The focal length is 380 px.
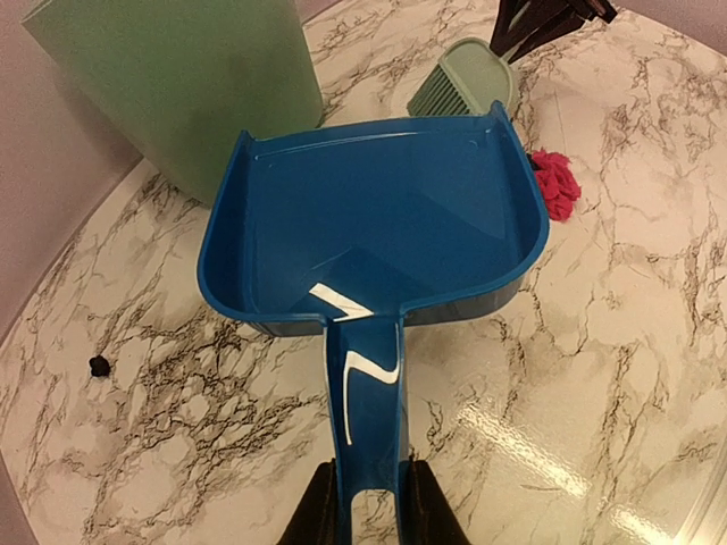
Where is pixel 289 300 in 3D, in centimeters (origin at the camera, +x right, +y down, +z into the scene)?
(-2.9, 0.7, 13.3)

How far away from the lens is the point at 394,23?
47.6 cm

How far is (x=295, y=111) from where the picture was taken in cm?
34.6

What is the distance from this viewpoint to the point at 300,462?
0.832 ft

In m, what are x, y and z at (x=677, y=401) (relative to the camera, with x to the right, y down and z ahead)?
(0.230, 0.091, 0.214)

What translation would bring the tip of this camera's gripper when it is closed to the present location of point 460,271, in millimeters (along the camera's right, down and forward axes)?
(30, -56, 38)

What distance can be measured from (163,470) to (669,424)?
404 millimetres

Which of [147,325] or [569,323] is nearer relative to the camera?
[569,323]

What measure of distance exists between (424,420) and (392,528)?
0.199 m

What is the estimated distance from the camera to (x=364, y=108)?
39.7 cm

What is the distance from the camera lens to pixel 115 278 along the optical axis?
36.7cm

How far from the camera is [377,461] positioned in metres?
0.088

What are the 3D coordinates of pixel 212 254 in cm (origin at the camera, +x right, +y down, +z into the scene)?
(-5.4, -0.9, 12.4)

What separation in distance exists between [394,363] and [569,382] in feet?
0.669

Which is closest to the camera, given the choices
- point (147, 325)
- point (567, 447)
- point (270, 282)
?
point (270, 282)

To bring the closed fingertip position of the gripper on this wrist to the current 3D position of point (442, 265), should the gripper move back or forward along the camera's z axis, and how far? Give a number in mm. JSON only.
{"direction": "forward", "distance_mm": 40}

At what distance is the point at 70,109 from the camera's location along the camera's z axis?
35.3cm

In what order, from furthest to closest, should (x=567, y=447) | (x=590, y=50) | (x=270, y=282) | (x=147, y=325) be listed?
(x=590, y=50), (x=147, y=325), (x=567, y=447), (x=270, y=282)

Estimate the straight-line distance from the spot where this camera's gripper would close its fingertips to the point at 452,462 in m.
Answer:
0.168

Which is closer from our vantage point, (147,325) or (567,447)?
(567,447)

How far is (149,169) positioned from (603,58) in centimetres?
61.5

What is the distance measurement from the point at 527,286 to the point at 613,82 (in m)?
0.310

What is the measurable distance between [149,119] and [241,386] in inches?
8.81

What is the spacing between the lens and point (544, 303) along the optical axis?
0.269 m

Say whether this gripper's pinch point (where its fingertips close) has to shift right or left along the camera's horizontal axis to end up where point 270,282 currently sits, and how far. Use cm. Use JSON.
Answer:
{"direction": "left", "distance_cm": 3.8}

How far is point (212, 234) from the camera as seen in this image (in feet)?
0.417

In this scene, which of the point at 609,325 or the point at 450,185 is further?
the point at 609,325
